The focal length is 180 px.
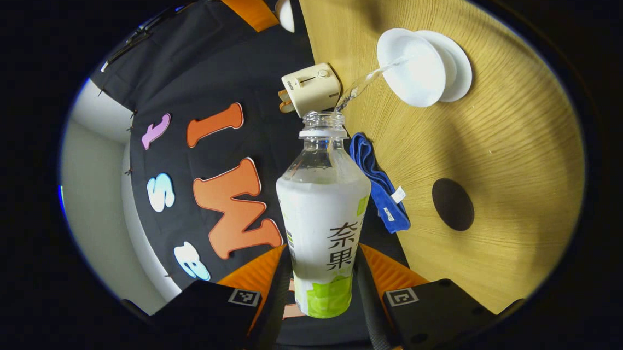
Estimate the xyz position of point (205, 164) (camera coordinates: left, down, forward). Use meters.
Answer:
(0.453, -0.051, 0.646)

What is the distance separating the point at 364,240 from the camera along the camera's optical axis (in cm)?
53.3

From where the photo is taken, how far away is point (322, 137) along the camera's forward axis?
94 millimetres

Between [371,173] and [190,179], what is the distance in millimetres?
722

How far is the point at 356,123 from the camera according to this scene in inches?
20.12

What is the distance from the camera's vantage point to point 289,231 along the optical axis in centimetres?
10.1

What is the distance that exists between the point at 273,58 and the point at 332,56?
0.35m

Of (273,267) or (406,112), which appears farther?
(406,112)

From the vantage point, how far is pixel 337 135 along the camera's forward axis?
0.09m

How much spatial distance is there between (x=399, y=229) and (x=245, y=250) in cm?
54.0

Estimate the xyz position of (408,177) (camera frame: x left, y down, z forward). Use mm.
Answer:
(-199, 6, 319)

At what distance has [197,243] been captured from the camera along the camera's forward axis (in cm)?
60.0

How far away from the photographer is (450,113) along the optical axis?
0.462 feet

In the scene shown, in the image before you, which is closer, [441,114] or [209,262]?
[441,114]

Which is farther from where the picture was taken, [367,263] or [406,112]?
[406,112]

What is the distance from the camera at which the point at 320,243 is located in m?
0.09

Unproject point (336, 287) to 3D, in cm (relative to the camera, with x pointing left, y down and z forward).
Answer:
(-1.7, 9.5, 10.4)

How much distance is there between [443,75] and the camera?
7.9 centimetres

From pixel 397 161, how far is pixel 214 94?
0.78m

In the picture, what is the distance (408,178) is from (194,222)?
795mm

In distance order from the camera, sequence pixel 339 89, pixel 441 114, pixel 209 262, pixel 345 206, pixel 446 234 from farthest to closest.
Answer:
1. pixel 209 262
2. pixel 339 89
3. pixel 446 234
4. pixel 441 114
5. pixel 345 206

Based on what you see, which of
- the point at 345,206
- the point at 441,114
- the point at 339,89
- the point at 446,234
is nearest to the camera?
the point at 345,206

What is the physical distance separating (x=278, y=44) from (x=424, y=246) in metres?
0.99
